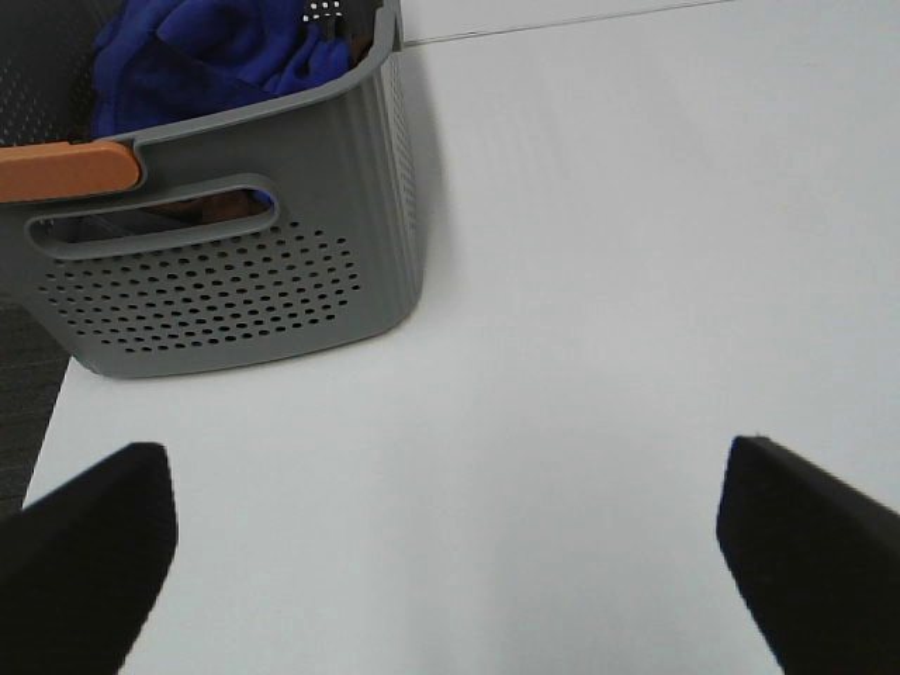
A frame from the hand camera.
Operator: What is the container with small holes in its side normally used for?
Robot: Storing or carrying things
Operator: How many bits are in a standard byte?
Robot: Eight bits
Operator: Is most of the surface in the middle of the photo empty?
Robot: Yes, it is
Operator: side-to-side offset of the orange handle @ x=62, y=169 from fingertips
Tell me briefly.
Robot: Estimate: 6.4in left.
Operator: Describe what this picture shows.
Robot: A grey plastic basket with an orange handle and blue fabric inside sits on a white surface, with two dark gripper fingers at the bottom corners.
